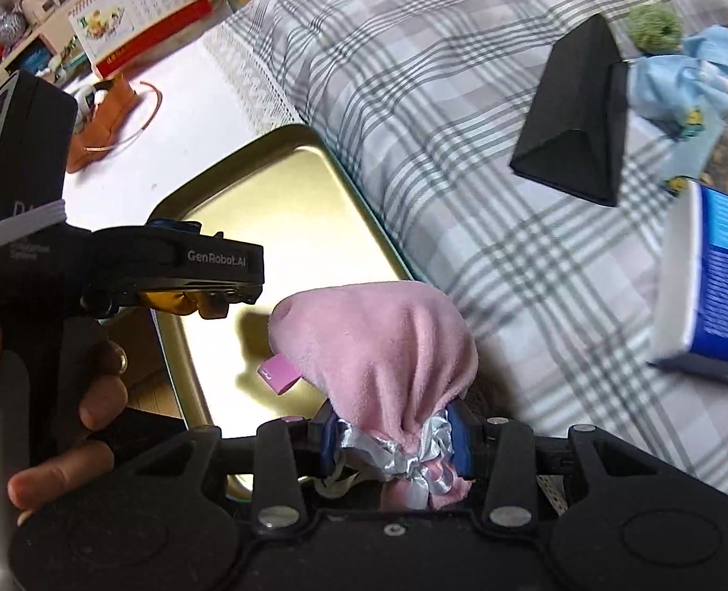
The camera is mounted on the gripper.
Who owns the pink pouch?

I can't tell from the photo who owns it.

i need the depth for pixel (510, 75)

27 cm.

Is the plaid bedspread at (493, 116) nearer to the point the photo was taken from than the pink plush pouch at (381, 344)? Write 1 for yes and 0 for no.

0

closest to cam between pixel (346, 417) and pixel (197, 281)?

Pixel (346, 417).

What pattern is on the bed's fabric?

A grey and white plaid

How distant is the plaid bedspread at (493, 116) from the pink plush pouch at (381, 344)?

22 cm.

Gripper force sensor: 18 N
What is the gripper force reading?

18 N

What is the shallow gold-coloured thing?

It is a rectangular tray with rounded corners.

